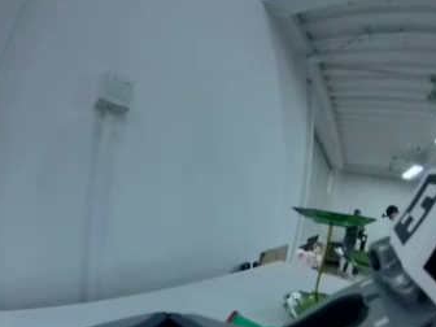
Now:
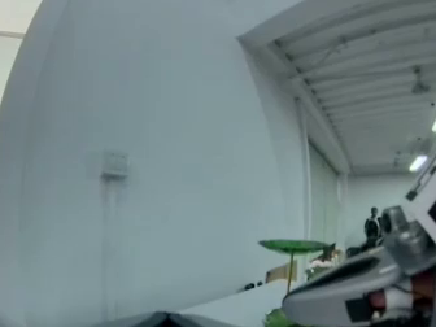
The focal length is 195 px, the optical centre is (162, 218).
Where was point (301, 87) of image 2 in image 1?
[315, 70]
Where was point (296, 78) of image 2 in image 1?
[312, 59]
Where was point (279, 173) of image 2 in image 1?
[285, 151]
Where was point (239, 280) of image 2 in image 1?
[232, 258]
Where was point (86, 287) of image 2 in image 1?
[62, 250]
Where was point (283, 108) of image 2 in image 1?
[296, 86]
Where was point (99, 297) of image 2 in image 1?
[78, 265]
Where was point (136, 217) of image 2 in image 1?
[134, 166]
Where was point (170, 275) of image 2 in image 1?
[167, 244]
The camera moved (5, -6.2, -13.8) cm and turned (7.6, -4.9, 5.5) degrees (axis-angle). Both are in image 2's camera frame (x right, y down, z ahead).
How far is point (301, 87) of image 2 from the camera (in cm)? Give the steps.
In image 1: (315, 70)
Lens distortion: too large to triangulate
Depth by eye: about 157.9 cm
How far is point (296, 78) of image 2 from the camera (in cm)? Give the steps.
In image 1: (312, 59)
Lens distortion: too large to triangulate
Depth by eye: about 138.1 cm
